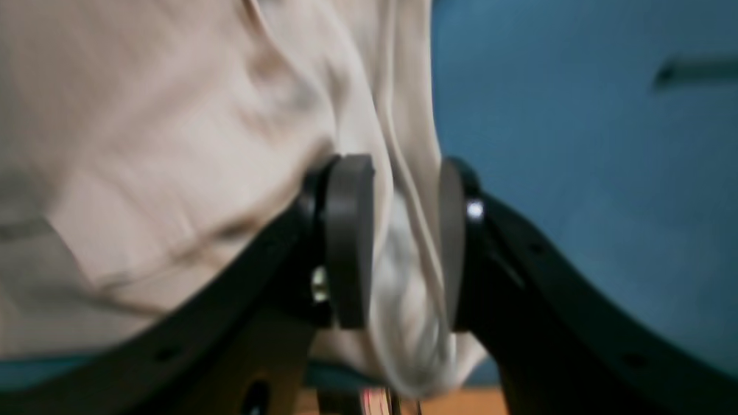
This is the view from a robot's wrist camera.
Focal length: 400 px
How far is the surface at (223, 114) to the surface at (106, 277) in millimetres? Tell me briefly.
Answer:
It's about 115 millimetres.
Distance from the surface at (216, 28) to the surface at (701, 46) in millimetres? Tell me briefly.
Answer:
Roughly 221 millimetres.
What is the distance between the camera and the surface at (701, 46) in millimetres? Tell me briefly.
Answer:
I'd estimate 141 millimetres.
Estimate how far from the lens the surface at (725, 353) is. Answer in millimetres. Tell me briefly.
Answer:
It's about 139 millimetres away.
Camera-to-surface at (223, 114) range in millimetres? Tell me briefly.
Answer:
It's about 218 millimetres away.
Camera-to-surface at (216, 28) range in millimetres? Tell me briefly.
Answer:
The camera is 218 millimetres from the surface at (216, 28).
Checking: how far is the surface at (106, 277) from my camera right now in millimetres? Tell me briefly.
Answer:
239 millimetres.
